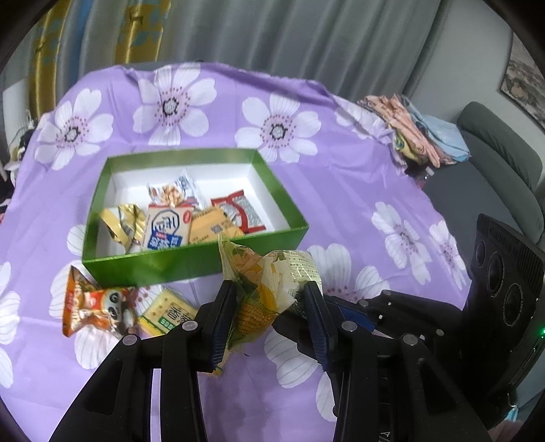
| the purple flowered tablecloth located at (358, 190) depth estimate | 0.52 m |
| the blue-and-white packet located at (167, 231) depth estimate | 0.24 m |
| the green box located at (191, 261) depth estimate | 0.22 m |
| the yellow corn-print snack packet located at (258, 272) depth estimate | 0.11 m |
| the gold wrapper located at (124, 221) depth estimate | 0.22 m |
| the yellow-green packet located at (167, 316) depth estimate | 0.19 m |
